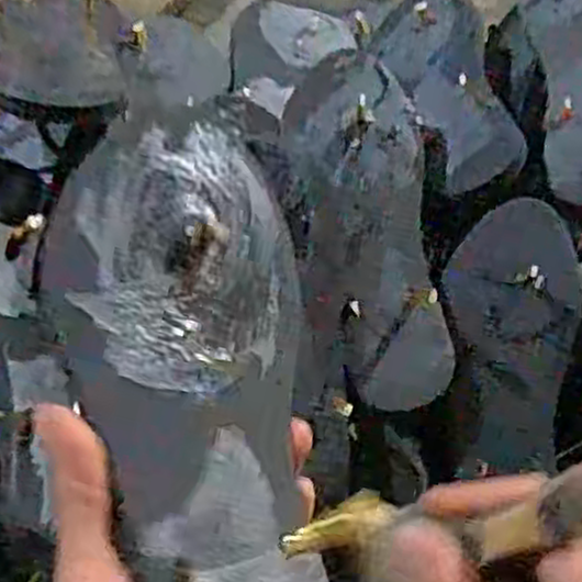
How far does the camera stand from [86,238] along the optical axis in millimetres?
334

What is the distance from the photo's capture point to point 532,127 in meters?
0.582

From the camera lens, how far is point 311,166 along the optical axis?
537 millimetres

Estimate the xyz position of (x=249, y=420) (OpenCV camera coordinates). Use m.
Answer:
(-0.016, 0.051, 0.336)

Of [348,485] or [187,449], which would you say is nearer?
[187,449]

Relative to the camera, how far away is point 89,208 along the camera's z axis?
33.8cm

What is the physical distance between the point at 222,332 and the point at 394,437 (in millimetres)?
210

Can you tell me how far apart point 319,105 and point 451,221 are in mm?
110

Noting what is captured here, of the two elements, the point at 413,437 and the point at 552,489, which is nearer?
the point at 552,489

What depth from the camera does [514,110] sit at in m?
0.593

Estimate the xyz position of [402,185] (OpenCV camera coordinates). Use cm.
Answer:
(7.3, -6.7, 55.6)

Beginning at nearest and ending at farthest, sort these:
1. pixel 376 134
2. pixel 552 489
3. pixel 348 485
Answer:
pixel 552 489 < pixel 348 485 < pixel 376 134

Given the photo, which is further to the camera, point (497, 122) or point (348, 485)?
point (497, 122)

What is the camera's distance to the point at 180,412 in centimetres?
32.5

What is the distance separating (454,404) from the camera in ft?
1.736

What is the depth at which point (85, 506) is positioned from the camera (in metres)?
0.296

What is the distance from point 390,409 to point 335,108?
192 mm

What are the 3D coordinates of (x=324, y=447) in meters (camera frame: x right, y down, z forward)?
(0.020, 0.094, 0.507)

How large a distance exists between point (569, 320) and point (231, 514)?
312 millimetres

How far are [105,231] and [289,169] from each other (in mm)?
210

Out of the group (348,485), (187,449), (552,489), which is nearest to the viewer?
(552,489)

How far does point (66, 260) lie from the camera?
33.2 cm

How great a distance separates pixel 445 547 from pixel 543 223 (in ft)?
1.007
